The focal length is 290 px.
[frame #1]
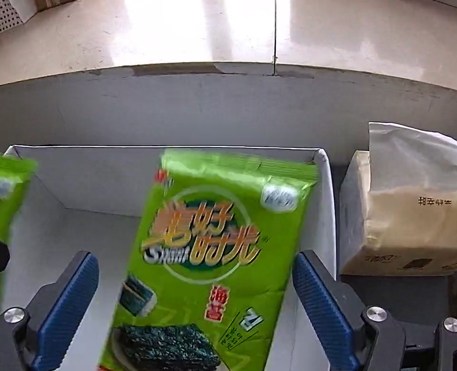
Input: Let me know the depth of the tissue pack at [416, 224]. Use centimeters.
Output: roughly 19.7 centimeters
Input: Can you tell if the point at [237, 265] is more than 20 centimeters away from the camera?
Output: no
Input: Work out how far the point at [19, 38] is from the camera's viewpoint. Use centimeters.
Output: roughly 40.7 centimeters
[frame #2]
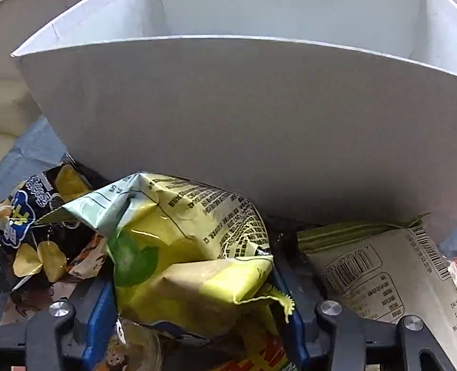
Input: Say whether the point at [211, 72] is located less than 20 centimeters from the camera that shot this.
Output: yes
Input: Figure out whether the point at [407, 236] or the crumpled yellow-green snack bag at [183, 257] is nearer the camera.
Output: the crumpled yellow-green snack bag at [183, 257]
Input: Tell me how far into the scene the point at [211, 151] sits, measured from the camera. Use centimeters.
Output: roughly 15.3 centimeters
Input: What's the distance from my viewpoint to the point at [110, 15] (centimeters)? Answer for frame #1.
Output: roughly 37.1 centimeters
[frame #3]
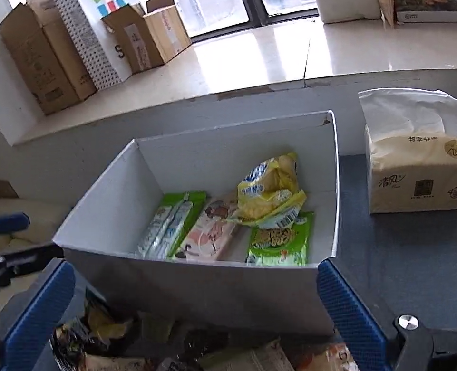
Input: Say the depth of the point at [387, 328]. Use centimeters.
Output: roughly 6.8 centimeters
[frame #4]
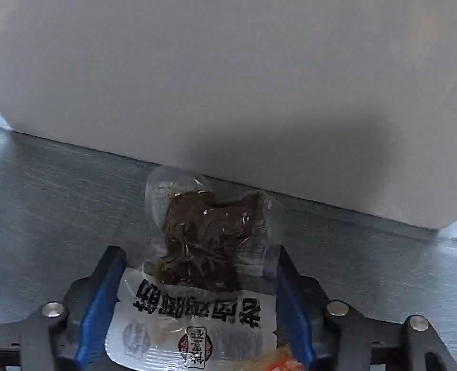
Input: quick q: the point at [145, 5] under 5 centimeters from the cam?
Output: no
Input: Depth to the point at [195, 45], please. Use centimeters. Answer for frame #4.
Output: roughly 7.7 centimeters
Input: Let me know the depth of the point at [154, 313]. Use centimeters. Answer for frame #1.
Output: roughly 11.0 centimeters
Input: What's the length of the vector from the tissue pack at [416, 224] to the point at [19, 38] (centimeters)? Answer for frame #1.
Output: roughly 67.0 centimeters
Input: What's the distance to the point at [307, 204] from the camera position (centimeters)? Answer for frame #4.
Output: roughly 14.0 centimeters
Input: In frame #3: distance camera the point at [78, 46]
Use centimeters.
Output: roughly 73.4 centimeters
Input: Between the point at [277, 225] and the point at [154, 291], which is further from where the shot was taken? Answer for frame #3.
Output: the point at [277, 225]
